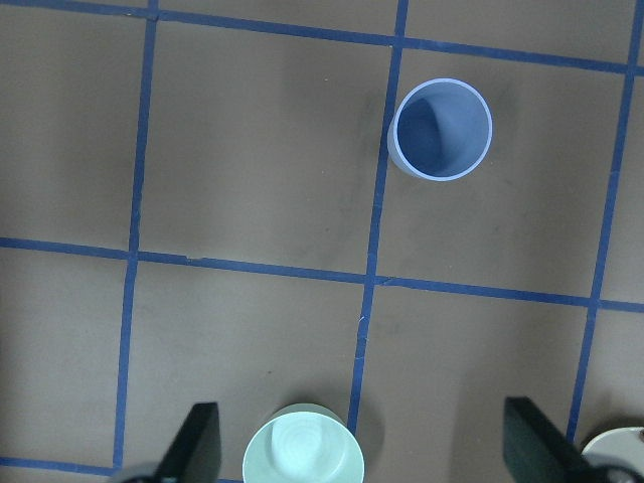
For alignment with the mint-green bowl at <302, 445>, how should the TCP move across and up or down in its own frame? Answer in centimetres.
3.6 cm to the left, 19.8 cm down
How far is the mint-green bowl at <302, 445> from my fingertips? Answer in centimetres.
38.1 cm
